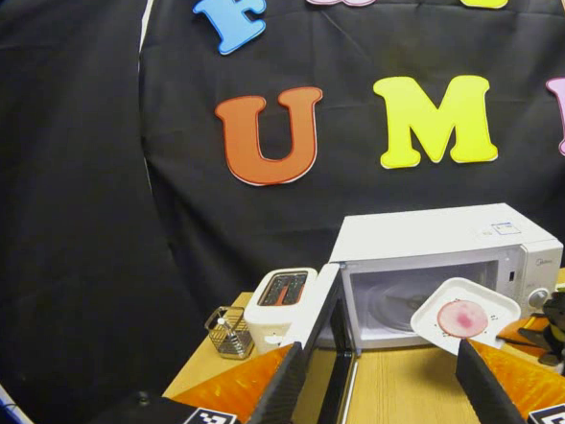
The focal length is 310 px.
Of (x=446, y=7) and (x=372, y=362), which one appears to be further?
(x=446, y=7)

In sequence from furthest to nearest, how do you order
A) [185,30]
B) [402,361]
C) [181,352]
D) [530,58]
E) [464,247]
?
[181,352] → [185,30] → [530,58] → [402,361] → [464,247]

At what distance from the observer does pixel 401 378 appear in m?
0.431

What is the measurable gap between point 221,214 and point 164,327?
0.453 metres

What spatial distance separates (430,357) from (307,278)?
29.7cm

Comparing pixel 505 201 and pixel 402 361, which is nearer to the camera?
pixel 402 361

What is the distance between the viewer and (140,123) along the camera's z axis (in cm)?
86.5

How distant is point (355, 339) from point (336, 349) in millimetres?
66

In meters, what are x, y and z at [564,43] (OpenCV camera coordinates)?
(0.787, -0.630, 0.498)

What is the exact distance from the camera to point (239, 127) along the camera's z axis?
834 mm

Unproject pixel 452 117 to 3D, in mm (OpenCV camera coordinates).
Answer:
(440, -301, 699)

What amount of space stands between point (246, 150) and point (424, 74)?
547 mm

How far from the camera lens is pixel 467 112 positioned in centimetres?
68.3

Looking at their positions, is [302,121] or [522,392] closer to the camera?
[522,392]

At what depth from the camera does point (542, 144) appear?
2.020 feet

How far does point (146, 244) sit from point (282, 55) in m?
0.720

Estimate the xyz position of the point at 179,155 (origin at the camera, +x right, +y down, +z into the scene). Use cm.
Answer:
(-31.7, -18.3, 87.3)

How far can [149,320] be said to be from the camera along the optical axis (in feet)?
2.774

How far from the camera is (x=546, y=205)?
0.642 m

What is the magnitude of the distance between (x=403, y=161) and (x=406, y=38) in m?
0.415

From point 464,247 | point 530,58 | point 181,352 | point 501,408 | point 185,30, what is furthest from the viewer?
point 181,352

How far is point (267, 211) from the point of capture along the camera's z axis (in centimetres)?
85.7

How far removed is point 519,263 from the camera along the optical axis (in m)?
0.374
